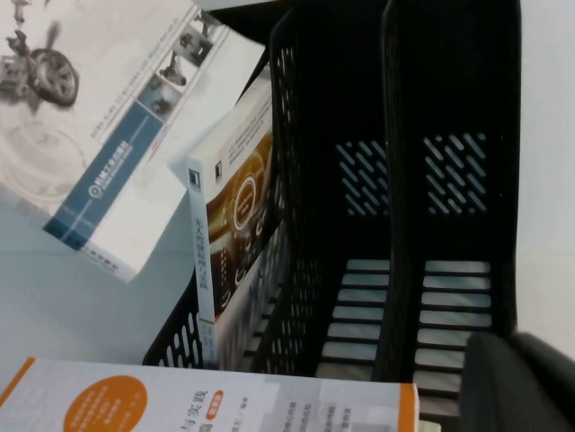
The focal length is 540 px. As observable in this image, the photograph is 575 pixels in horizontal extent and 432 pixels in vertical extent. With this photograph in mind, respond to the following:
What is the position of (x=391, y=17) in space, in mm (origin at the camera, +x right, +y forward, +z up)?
(74, 385, 147)

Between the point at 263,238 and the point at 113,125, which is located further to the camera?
the point at 263,238

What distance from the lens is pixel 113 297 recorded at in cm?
58.7

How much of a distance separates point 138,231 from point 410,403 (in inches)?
6.87

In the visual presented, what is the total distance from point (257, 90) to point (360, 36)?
11.8cm

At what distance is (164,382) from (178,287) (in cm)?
25.6

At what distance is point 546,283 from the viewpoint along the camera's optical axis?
48.9cm

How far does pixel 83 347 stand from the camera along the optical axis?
21.01 inches

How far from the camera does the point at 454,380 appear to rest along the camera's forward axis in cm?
42.8

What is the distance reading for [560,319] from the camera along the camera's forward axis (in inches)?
17.89

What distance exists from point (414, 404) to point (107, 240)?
186 millimetres

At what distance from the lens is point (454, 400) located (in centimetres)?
41.6

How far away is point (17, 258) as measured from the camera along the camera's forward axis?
0.676 meters

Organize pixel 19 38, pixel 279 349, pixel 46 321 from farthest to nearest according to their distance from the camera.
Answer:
pixel 46 321, pixel 279 349, pixel 19 38

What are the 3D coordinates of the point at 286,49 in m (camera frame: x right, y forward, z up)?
(0.000, 0.407, 0.133)

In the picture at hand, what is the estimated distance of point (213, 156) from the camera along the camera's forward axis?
32.1 cm

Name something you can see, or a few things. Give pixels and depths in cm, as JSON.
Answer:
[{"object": "pale book", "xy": [235, 226], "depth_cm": 36.9}]

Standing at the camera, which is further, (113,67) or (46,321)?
(46,321)
